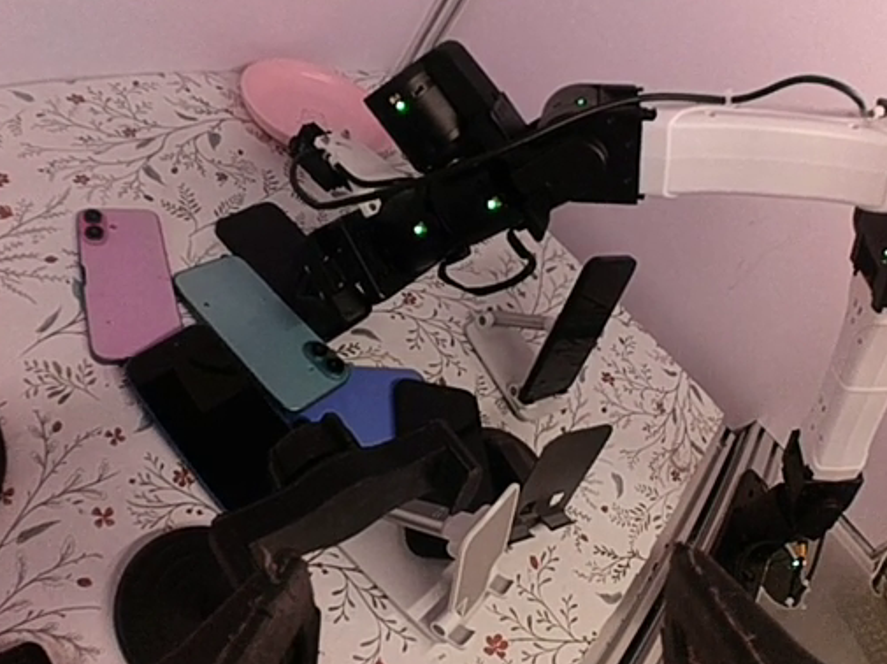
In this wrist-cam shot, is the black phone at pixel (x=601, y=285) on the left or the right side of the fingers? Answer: Right.
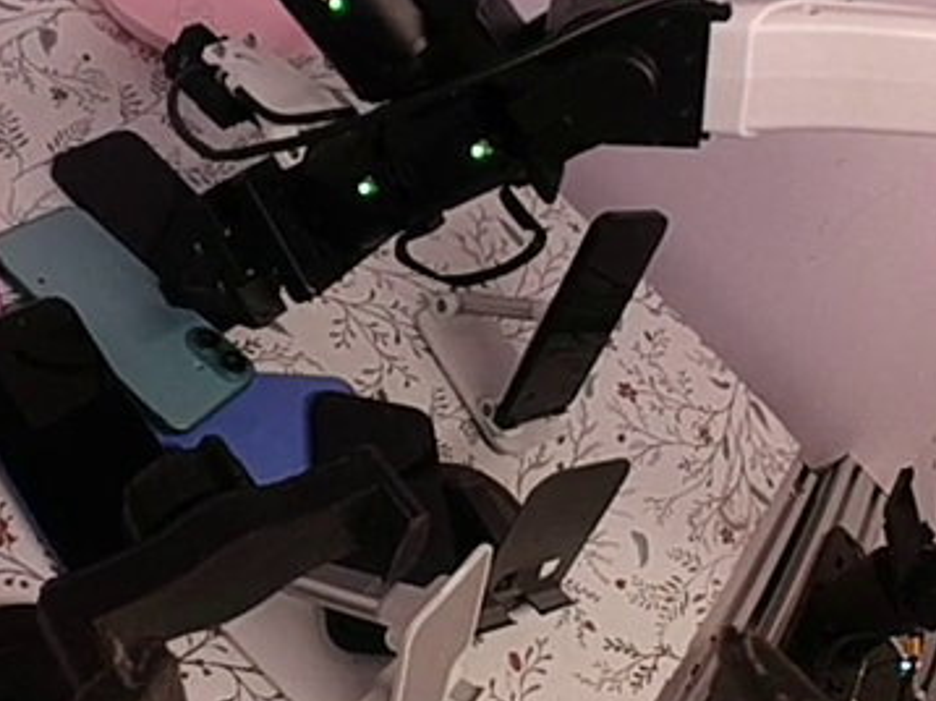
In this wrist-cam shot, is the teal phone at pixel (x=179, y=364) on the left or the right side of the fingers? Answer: Left.
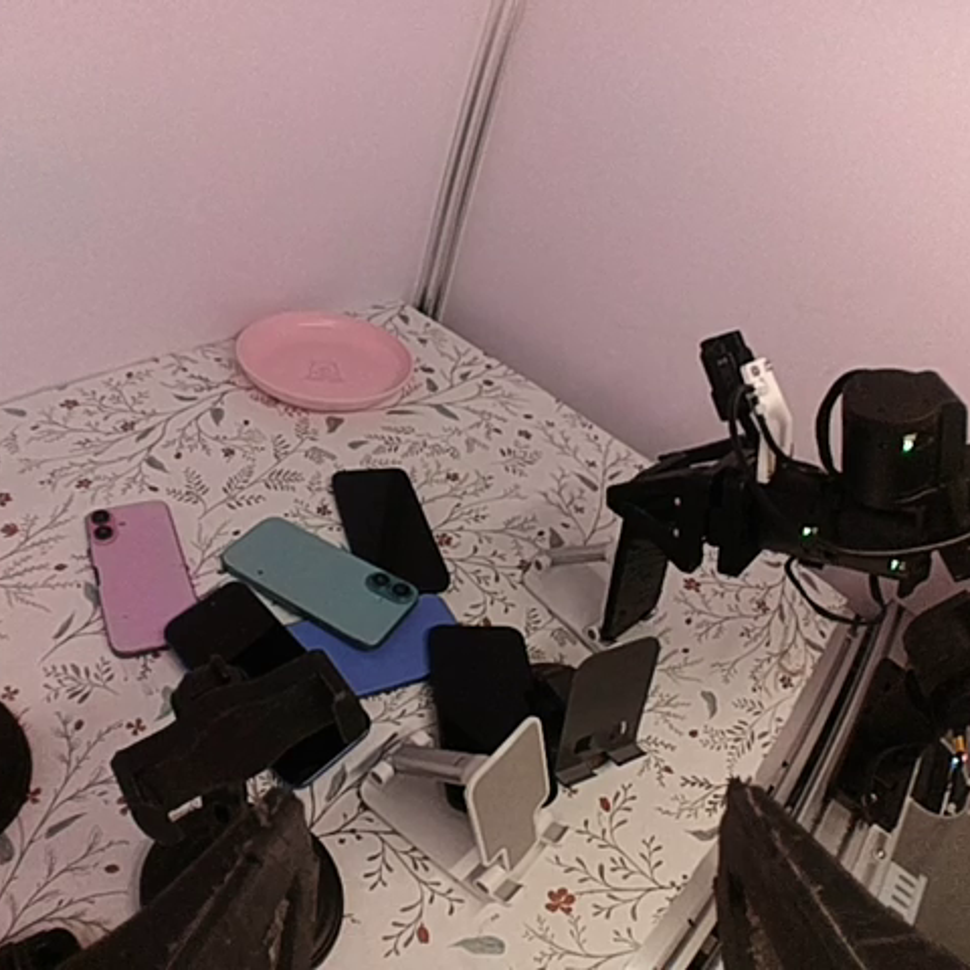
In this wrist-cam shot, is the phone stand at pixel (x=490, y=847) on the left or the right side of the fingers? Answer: Left.
